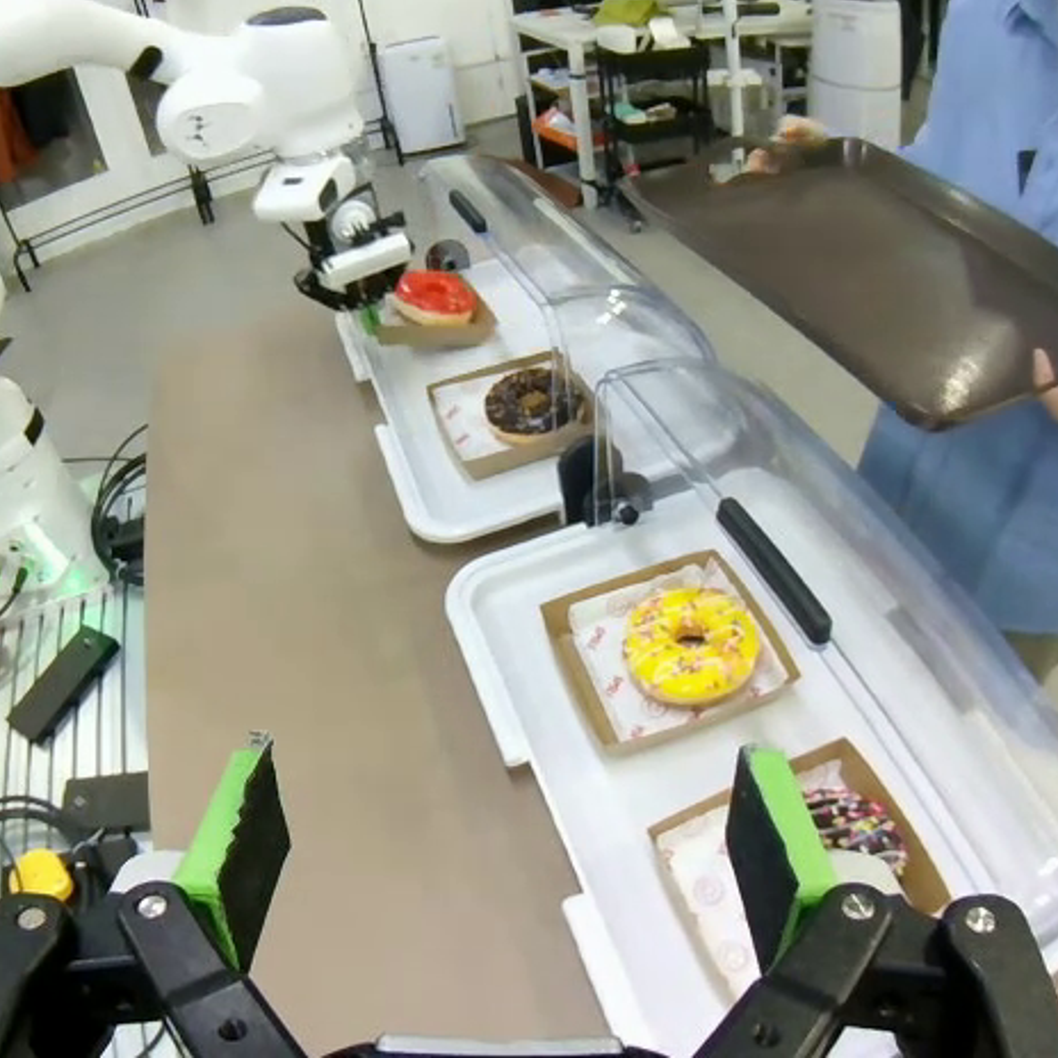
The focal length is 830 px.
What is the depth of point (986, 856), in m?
0.271
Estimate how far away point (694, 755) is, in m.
0.515
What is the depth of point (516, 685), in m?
0.579
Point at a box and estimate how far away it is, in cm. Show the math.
Location: (557, 612)
Edge pixels: (567, 685), (765, 615)
Size in pixels = √((765 - 567)² + (685 - 615)²) = 210 px
True size ≈ 14.8 cm
Distance from the camera = focal length × true size / size in pixels = 830 × 14.8 / 210 = 58.5 cm
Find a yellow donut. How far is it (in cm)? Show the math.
Location: (694, 641)
Edge pixels: (623, 647), (758, 647)
Size in pixels = 758 - 623 = 135 px
True size ≈ 9.3 cm
Distance from the camera = focal length × true size / size in pixels = 830 × 9.3 / 135 = 57.2 cm
